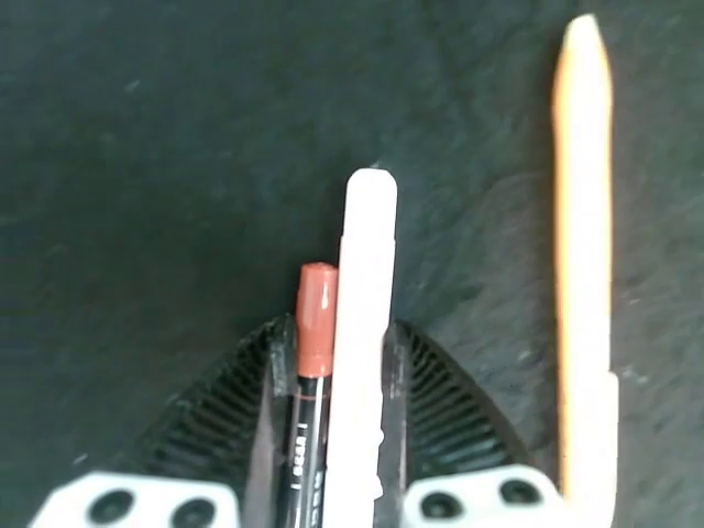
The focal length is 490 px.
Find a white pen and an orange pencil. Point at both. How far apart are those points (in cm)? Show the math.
White pen: pixel (365, 254), depth ≈ 12.5 cm
Orange pencil: pixel (582, 198), depth ≈ 12.8 cm
Offset across the image ≈ 5.8 cm
Depth offset = 12.8 − 12.5 = 0.3 cm
Straight-line distance = √(offset across the image² + depth offset²) = √(5.8² + 0.3²) = 5.8 cm
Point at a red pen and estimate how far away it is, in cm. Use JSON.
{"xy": [315, 319], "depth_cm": 12.2}
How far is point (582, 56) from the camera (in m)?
0.123
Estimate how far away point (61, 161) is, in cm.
11.2
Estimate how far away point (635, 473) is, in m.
0.152
